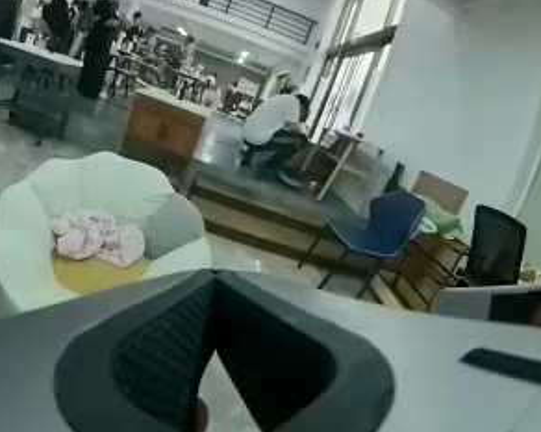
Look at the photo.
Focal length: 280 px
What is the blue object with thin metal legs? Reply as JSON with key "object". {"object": "chair"}
What's the as-the-crow-flies distance from point (364, 269) to the pink clothes seen at (95, 236)? Roughly is fine. 7 feet
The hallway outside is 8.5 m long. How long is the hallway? 8.5 m
Which is farther out, point (380, 117) or point (208, 115)? point (380, 117)
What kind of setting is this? A large indoor workshop or studio
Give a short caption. Gripper view of a busy indoor space
